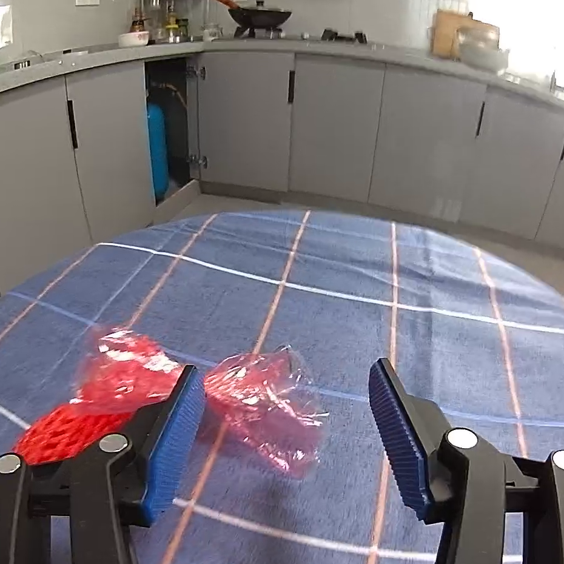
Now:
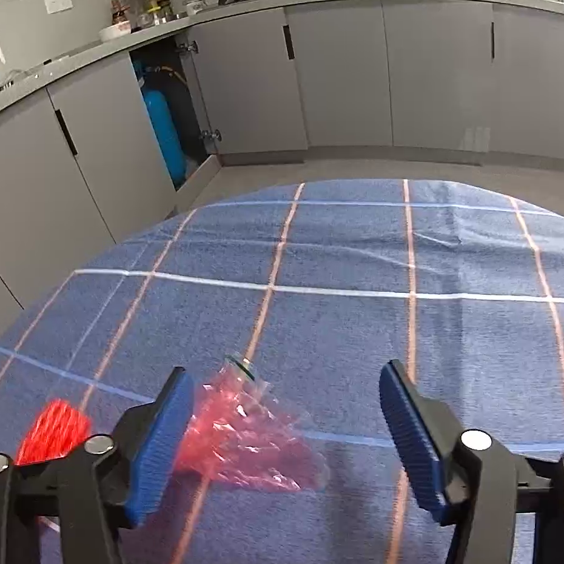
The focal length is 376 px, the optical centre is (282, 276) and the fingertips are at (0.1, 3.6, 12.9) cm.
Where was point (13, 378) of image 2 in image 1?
[34, 321]
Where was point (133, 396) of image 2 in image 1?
[163, 348]
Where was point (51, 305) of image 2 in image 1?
[77, 266]
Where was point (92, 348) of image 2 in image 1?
[122, 306]
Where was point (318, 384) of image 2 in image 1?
[322, 355]
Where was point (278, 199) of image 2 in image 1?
[290, 219]
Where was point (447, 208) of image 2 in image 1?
[425, 249]
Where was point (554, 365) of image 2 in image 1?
[501, 366]
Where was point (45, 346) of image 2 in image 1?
[71, 298]
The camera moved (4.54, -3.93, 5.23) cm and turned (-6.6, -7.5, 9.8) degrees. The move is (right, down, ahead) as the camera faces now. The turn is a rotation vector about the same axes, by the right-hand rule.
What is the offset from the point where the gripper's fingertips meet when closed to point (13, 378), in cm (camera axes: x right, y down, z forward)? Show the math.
Match in image 1: (34, 321)
Lens distortion: too large to triangulate
Estimated depth ≈ 21.0 cm
Right of the camera ≈ -19.3 cm
Down from the camera ≈ 7.4 cm
From the fingertips = (right, down, depth) - fingertips = (-19.3, 7.4, 21.0) - (0.1, 3.6, 12.9) = (-19.4, 3.8, 8.1) cm
Between the fingers? no
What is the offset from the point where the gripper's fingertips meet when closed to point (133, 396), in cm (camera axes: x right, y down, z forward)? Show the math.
Match in image 1: (163, 348)
Lens distortion: too large to triangulate
Estimated depth ≈ 19.6 cm
Right of the camera ≈ -8.5 cm
Down from the camera ≈ 6.9 cm
From the fingertips = (right, down, depth) - fingertips = (-8.5, 6.9, 19.6) - (0.1, 3.6, 12.9) = (-8.6, 3.3, 6.7) cm
Between the fingers? no
